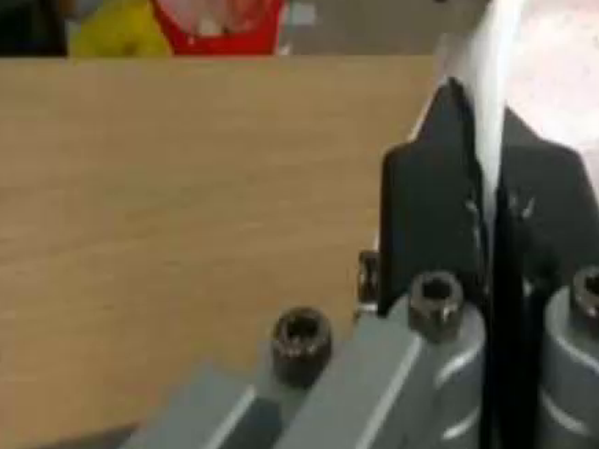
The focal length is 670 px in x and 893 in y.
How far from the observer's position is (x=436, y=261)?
0.335 feet

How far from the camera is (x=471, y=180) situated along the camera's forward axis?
114 mm

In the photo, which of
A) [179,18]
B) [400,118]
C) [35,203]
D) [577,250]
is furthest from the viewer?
[179,18]

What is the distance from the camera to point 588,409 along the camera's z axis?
8.9cm

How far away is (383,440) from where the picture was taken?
79 millimetres

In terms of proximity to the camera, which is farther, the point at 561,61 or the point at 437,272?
the point at 561,61

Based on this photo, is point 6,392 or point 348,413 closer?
point 348,413

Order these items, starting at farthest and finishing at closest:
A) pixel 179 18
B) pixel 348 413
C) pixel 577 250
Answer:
pixel 179 18 → pixel 577 250 → pixel 348 413

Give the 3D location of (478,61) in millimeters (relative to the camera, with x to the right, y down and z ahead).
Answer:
(35, -24, 127)

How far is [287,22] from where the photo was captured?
6.320 ft

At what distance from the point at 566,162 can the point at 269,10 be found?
4.731 feet

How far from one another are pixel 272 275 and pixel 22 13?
1.674ft

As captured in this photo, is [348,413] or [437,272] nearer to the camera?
[348,413]

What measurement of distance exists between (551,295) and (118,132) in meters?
0.530

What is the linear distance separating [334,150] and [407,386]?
21.46 inches

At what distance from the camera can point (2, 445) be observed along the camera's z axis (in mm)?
453

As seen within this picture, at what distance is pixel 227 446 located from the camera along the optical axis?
0.085 metres

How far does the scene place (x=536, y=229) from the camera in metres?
0.105

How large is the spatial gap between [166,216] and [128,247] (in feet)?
0.118

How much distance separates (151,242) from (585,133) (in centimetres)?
39.3

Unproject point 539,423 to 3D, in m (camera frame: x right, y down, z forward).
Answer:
(0.035, 0.022, 0.096)

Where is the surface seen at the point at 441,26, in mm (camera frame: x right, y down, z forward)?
(455, -478, 2092)

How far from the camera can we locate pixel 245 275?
54.2 cm
